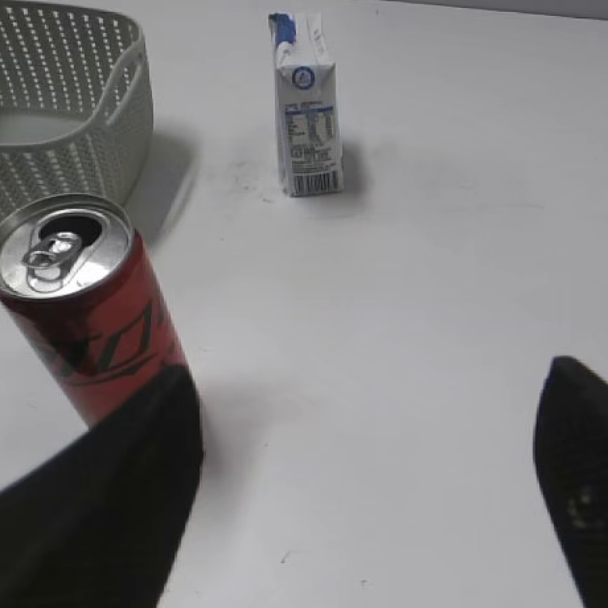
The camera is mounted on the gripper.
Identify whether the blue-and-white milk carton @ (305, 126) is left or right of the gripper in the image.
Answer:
left
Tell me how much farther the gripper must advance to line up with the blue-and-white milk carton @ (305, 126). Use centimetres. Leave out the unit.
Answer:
34.2
